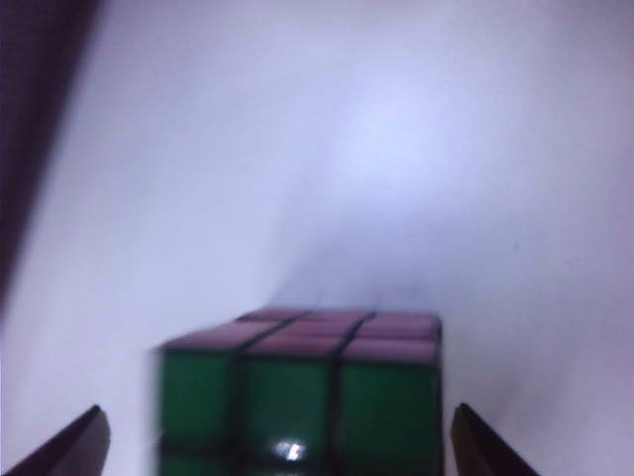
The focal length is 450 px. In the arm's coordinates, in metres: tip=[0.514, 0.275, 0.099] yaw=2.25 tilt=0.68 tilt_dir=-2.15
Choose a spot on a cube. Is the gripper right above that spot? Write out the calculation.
Cube: at (298, 392)
Spot straight below the gripper: (280, 412)
Error right in the picture ~ 0.008 m
Error up in the picture ~ 0.008 m
Picture right, in the arm's axes = (cos(yaw), sin(yaw)) = (cos(2.25), sin(2.25)) = (-0.628, 0.778)
Picture up, in the arm's axes = (-sin(yaw), cos(yaw)) = (-0.778, -0.628)
Move = error right * picture right + error up * picture up = 0.008 * (-0.628, 0.778) + 0.008 * (-0.778, -0.628) = (-0.011, 0.001) m
Target = tip + move = (0.514, 0.275) + (-0.011, 0.001) = (0.503, 0.276) m
Length of the move = sqrt((-0.011)**2 + 0.001**2) = 0.011 m
Lined up (within 0.02 m)? 0.011 < 0.02, so yes
